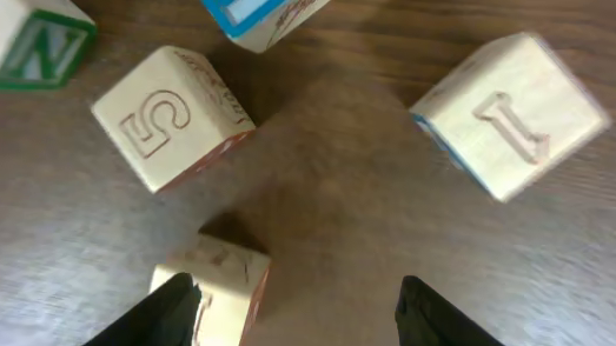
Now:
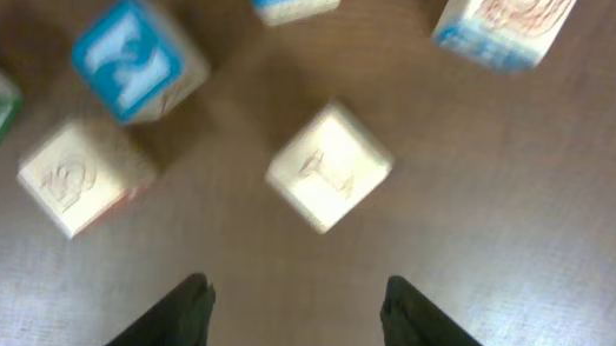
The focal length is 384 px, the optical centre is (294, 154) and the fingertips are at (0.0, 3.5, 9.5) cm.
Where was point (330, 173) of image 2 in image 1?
[518, 120]
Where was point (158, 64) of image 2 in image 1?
out of view
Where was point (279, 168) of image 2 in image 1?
[438, 113]
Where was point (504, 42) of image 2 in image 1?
out of view
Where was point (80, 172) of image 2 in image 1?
[172, 105]
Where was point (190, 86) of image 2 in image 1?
[312, 4]
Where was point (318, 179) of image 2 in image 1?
[500, 127]
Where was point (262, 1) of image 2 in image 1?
out of view
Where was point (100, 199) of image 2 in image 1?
[195, 141]
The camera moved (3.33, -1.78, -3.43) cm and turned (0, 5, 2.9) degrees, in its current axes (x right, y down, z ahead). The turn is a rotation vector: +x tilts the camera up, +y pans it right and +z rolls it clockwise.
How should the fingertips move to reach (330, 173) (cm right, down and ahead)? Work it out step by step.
Same point in image 1: (518, 120)
Lens distortion: small
Without the rotation = (518, 120) rotated by (0, -5, -2.9) degrees = (473, 112)
Disparity in x = 473 − 330 = 143 px
Pixels from centre = 473 − 294 = 179 px
Depth = (focal length × move right − pixels from centre × move ahead) / disparity = (384 × 3.33 − 179 × (-3.43)) / 143 = (1278.72 − (-613.97)) / 143 = 1892.69 / 143 = 13.2 cm
Right of the camera = (x − centre x) × depth / focal length = (330 − 294) × 13.2 / 384 = 1.2 cm
Down from the camera = (y − centre y) × depth / focal length = (173 − 154) × 13.2 / 384 = 0.7 cm
Offset = (right, down, depth) − fingertips = (1.2, 0.7, 13.2) − (0.0, 3.5, 9.5) = (1.2, -2.8, 3.7) cm
Would closing now pinch that exact spot? no
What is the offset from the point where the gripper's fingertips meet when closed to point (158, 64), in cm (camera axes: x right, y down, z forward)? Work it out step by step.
Same point in image 1: out of view, so can't triangulate
Depth by eye ≈ 12.7 cm
Right of the camera = (x − centre x) × depth / focal length = (158 − 294) × 12.7 / 384 = -4.5 cm
Down from the camera = (y − centre y) × depth / focal length = (64 − 154) × 12.7 / 384 = -3.0 cm
Offset = (right, down, depth) − fingertips = (-4.5, -3.0, 12.7) − (0.0, 3.5, 9.5) = (-4.5, -6.5, 3.2) cm
Would closing now pinch that exact spot? no
